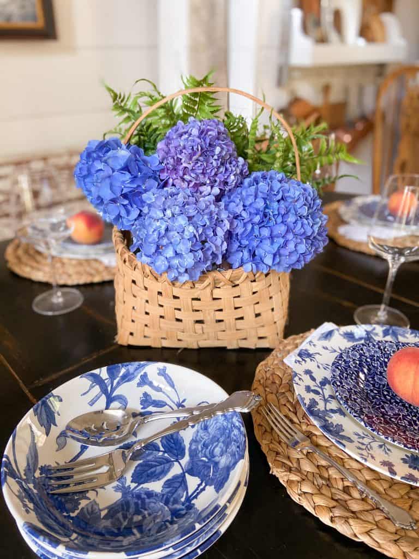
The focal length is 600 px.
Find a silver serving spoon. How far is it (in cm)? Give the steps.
Position in the image: (118, 424)
Endpoints: (66, 434), (214, 404)
Size in pixels = sqrt((214 - 66)^2 + (434 - 404)^2) = 151 px
Actual size ≈ 16.7 cm
Depth = focal length * actual size / size in pixels = 600 * 16.7 / 151 = 66.4 cm
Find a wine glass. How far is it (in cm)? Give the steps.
Position in the image: (48, 241)
Endpoints: (46, 213), (59, 314)
Size in pixels = sqrt((59 - 46)^2 + (314 - 213)^2) = 102 px
Actual size ≈ 15.9 cm
Depth = focal length * actual size / size in pixels = 600 * 15.9 / 102 = 93.5 cm
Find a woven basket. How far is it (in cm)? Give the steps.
Position in the image: (201, 299)
Endpoints: (187, 346), (243, 91)
Size in pixels = sqrt((243 - 187)^2 + (346 - 91)^2) = 261 px
Actual size ≈ 33.9 cm
Depth = focal length * actual size / size in pixels = 600 * 33.9 / 261 = 77.9 cm
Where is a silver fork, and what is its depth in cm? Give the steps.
Position in the image: (121, 457)
Endpoints: (49, 491), (257, 395)
Size in pixels = sqrt((257 - 49)^2 + (491 - 395)^2) = 229 px
Actual size ≈ 24.1 cm
Depth = focal length * actual size / size in pixels = 600 * 24.1 / 229 = 63.1 cm
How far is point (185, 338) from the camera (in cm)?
79.5
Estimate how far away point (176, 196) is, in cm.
69.3
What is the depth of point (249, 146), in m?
0.791
